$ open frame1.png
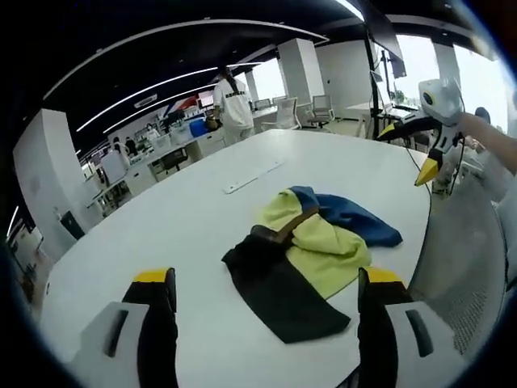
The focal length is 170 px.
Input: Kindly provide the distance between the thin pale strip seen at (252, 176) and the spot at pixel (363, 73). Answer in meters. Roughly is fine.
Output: About 4.7 m
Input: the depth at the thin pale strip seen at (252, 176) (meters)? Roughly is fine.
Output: About 0.7 m
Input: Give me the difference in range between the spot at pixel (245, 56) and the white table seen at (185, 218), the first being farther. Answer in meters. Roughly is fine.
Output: About 3.6 m
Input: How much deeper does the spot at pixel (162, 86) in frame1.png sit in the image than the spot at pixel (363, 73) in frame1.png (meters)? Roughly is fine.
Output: About 0.9 m
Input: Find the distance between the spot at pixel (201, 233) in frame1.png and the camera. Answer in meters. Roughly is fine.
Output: About 0.4 m
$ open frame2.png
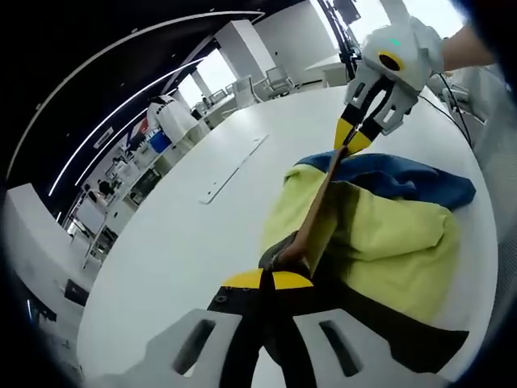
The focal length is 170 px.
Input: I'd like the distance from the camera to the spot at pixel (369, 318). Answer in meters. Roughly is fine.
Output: About 0.1 m
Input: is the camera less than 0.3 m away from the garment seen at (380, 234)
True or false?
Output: True
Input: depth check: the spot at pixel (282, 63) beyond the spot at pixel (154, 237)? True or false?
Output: True
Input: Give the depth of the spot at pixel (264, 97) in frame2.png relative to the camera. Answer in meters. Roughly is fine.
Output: About 3.2 m
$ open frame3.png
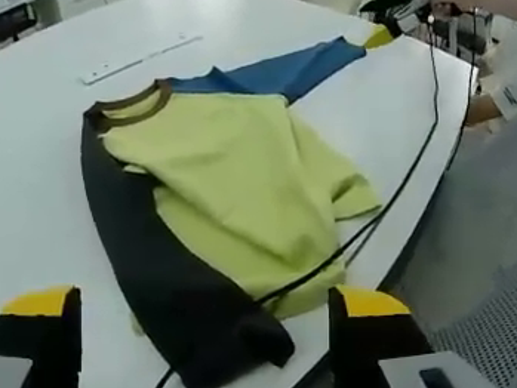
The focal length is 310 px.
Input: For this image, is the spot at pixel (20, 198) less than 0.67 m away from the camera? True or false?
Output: True
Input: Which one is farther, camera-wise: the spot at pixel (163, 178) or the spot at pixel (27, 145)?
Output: The spot at pixel (27, 145)
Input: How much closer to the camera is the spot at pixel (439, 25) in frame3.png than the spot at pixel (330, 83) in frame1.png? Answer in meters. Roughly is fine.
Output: 2.2 m
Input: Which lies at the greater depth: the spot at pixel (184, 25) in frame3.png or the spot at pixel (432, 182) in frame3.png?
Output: The spot at pixel (184, 25) in frame3.png
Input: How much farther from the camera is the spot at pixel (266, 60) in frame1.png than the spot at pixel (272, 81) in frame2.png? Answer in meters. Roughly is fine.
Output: 1.8 m
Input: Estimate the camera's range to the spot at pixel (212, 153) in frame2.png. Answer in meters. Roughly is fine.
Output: About 0.7 m
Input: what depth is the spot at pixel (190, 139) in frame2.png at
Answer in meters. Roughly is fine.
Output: About 2.0 m
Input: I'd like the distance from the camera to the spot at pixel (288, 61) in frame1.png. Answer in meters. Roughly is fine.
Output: About 3.4 m
